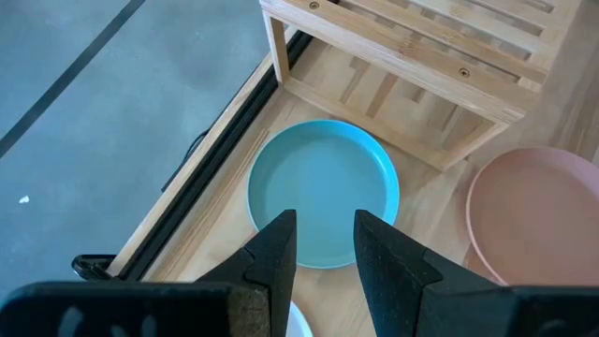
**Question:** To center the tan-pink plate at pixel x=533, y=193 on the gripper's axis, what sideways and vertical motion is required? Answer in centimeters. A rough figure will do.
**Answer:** 28cm right, then 10cm down

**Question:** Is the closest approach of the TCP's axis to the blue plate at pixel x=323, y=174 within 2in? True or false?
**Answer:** false

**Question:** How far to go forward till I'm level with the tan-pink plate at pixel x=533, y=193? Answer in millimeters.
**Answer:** approximately 248mm

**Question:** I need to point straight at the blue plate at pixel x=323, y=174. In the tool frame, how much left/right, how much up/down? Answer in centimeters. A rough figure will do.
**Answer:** 2cm right, then 8cm down

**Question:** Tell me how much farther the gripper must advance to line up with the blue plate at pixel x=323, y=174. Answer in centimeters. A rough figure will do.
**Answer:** approximately 28cm

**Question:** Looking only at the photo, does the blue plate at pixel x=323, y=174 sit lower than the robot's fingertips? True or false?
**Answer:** false

